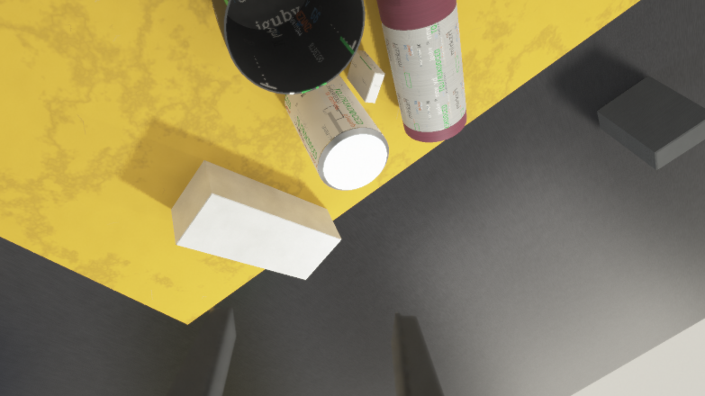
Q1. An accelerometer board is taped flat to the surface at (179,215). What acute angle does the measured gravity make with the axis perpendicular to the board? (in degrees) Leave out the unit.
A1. 90

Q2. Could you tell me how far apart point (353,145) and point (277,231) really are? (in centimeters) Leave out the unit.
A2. 17.0

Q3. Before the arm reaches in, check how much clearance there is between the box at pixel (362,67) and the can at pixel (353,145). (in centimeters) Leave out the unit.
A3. 0.5

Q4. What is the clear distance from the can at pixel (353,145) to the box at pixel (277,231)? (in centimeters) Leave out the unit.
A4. 8.6

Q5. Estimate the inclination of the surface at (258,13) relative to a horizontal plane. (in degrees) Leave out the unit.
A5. 0

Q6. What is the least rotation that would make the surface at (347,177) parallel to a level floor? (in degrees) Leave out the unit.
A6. 0

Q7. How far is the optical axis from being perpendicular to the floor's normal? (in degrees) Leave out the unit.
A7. 44

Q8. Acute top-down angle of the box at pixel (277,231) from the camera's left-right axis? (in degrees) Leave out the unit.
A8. 41

